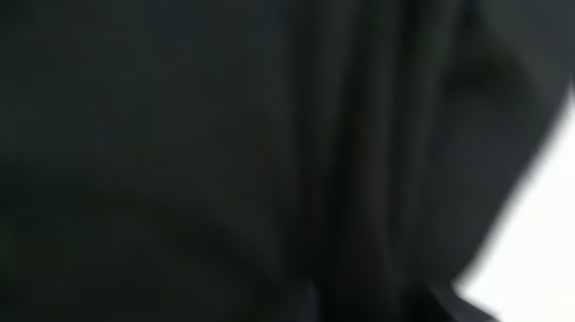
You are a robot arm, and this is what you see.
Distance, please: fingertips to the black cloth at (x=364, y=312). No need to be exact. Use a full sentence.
From the end effector fingertips to the black cloth at (x=364, y=312) it is 6 millimeters.
